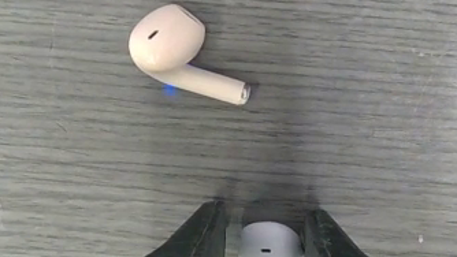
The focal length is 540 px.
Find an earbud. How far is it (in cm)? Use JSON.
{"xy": [166, 41], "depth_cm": 12.3}
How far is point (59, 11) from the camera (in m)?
0.13
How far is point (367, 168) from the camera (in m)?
0.15
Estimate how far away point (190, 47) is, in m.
0.13
